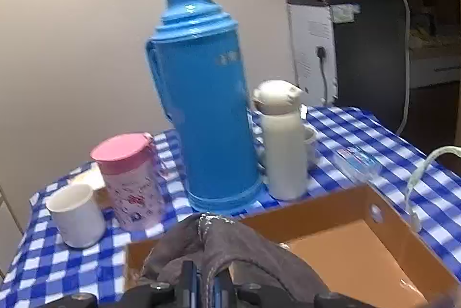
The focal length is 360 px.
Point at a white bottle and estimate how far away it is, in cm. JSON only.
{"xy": [277, 98], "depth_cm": 49.6}
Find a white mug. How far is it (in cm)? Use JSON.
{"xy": [74, 209], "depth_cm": 52.2}
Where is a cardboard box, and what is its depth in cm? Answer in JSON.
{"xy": [366, 253], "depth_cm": 43.3}
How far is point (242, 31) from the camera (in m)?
1.18
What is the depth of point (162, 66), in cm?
49.4
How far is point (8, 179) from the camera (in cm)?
125.7
